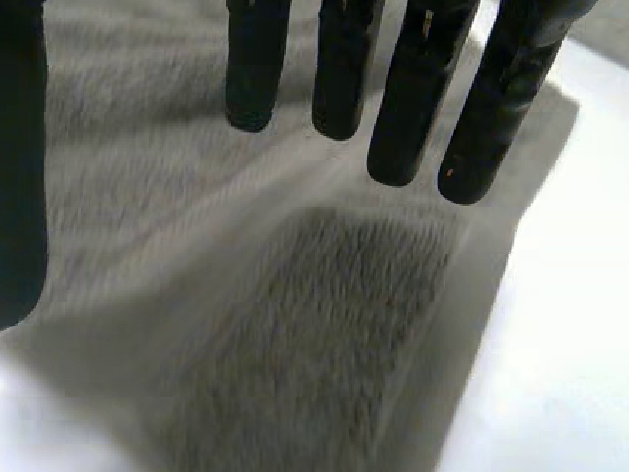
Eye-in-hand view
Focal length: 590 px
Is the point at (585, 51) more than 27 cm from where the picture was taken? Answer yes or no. Yes
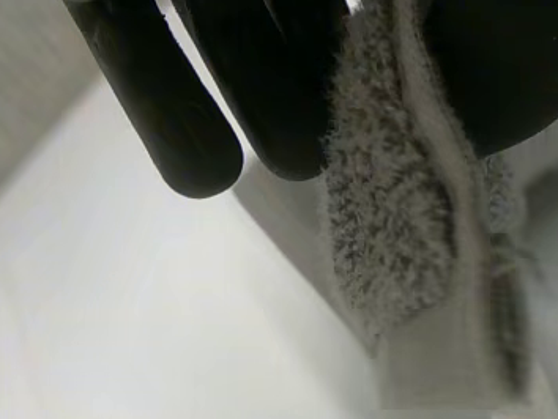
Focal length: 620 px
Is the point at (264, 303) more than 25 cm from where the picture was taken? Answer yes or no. Yes
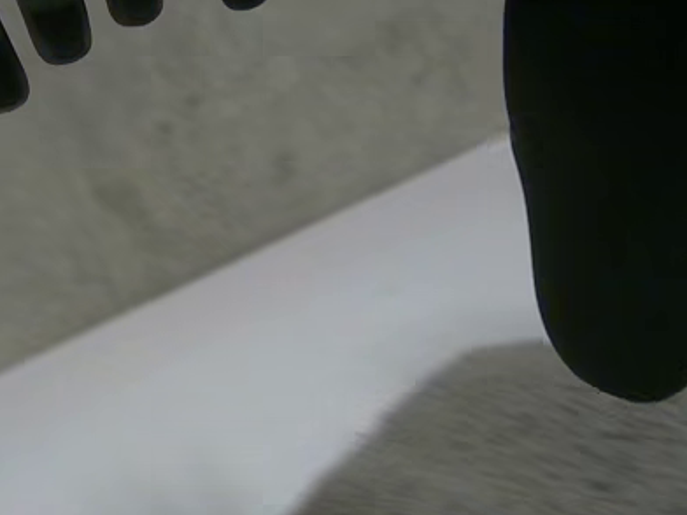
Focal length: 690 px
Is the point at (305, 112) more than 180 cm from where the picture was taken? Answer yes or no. No
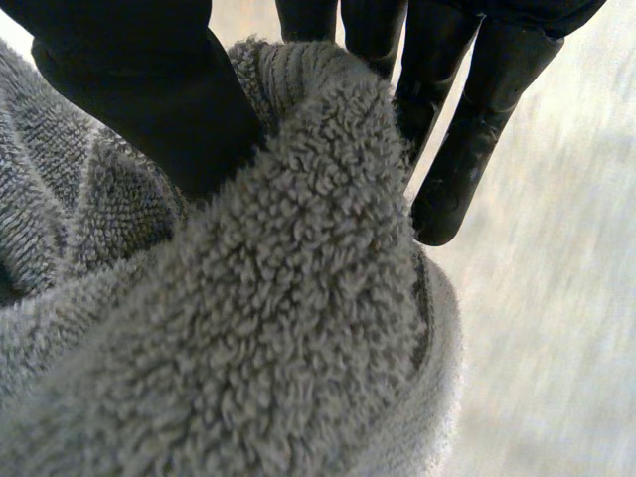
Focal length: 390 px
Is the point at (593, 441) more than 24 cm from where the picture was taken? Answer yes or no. Yes
